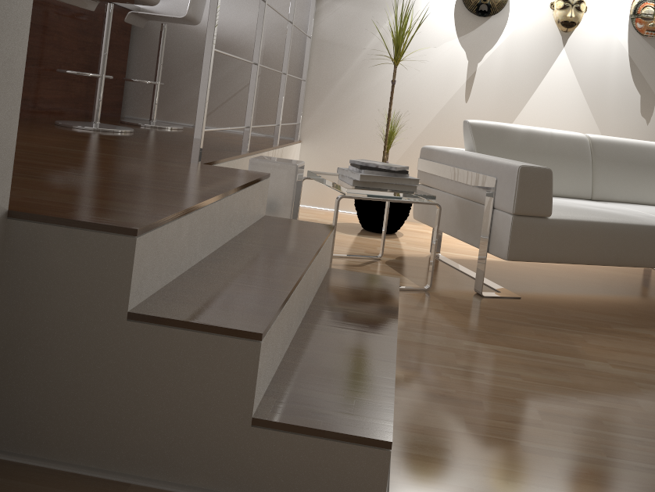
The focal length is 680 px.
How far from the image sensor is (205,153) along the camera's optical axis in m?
2.86

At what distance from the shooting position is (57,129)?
3.12 m

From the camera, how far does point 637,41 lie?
4.31 metres

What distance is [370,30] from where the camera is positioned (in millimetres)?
4497

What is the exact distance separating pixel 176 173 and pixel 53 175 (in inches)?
16.7

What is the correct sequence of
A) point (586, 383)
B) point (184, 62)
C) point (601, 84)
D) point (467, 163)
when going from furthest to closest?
point (184, 62) → point (601, 84) → point (467, 163) → point (586, 383)

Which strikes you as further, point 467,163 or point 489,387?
point 467,163

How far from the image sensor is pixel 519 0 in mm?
4346

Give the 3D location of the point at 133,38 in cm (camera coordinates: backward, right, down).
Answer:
(-470, -138, -145)

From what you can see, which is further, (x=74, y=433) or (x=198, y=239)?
(x=198, y=239)

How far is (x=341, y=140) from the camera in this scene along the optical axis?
4663mm

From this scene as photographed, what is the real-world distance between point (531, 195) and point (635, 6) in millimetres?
2336

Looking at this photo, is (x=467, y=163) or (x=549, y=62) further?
(x=549, y=62)

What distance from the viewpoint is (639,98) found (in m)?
4.38

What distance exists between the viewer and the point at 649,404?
202cm

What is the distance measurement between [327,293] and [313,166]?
2.67 m

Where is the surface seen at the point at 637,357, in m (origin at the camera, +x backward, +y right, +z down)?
(-2.42, 1.05, 0.37)

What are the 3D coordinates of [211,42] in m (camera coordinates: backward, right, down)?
(-2.37, -0.42, -0.72)

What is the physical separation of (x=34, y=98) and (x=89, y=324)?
8.94 feet

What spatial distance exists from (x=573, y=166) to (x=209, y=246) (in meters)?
2.39

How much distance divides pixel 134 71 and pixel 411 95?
1.96 meters

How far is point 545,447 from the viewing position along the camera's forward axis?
5.52ft

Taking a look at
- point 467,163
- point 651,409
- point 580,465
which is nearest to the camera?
point 580,465
